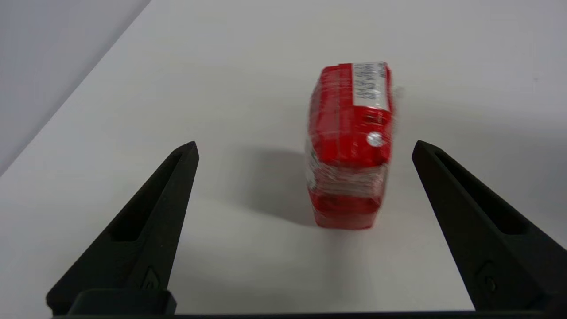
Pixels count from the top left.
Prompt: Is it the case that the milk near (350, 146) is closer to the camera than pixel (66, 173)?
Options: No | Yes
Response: Yes

